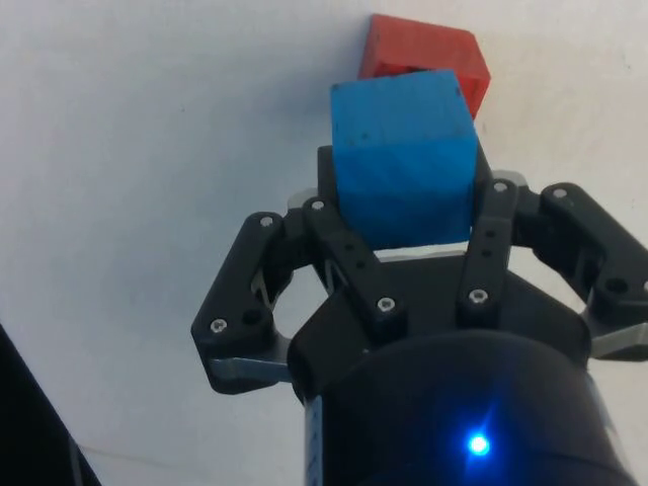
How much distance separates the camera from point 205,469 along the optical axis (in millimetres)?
603

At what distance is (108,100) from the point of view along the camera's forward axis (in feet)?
1.080

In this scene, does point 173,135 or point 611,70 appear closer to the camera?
point 611,70

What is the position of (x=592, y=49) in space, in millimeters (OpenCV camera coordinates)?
(130, -100, 303)

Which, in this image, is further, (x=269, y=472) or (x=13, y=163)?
(x=269, y=472)

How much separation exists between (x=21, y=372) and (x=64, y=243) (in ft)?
0.529

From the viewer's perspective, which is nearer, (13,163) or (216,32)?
(216,32)

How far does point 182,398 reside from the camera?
520 millimetres

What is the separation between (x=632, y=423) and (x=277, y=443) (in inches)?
12.10

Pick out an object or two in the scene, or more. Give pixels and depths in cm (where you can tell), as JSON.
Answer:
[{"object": "blue cube", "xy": [405, 151]}, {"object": "red cube", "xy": [425, 54], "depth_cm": 26.0}]

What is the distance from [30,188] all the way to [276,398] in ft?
0.837

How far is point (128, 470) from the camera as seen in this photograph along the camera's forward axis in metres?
0.610

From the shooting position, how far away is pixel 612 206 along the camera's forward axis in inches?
14.48

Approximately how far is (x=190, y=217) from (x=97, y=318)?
0.422 feet

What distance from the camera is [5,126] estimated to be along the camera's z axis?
342 mm

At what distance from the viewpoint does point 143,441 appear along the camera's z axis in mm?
572

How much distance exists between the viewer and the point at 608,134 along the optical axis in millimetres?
335

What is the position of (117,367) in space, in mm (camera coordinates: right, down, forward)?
(-166, 90, 493)
